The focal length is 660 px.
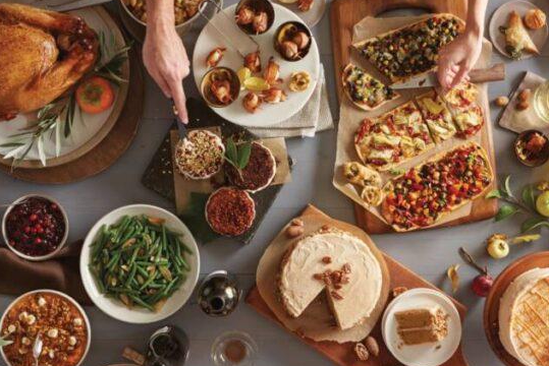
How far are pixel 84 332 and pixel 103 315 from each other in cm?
10

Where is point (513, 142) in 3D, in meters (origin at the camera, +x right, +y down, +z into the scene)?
(0.79, -0.13, 2.19)

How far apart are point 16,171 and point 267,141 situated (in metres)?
0.81

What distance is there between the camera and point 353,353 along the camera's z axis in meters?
2.11

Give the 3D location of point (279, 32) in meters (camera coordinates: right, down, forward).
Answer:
(0.02, -0.48, 2.11)

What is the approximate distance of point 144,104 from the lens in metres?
2.14

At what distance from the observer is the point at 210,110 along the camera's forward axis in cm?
214

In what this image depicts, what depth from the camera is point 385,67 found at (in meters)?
2.16

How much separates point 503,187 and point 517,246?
0.65 feet

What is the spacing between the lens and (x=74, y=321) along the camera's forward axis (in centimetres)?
201

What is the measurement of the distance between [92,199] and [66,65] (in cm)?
44

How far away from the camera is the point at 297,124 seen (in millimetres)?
2127

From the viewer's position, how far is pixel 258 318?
6.96 ft

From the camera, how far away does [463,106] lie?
85.0 inches

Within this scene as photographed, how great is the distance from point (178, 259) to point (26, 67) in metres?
0.73

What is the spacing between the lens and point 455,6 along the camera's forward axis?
2207 mm

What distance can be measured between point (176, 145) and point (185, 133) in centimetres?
6

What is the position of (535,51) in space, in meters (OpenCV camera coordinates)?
(0.85, -0.43, 2.19)
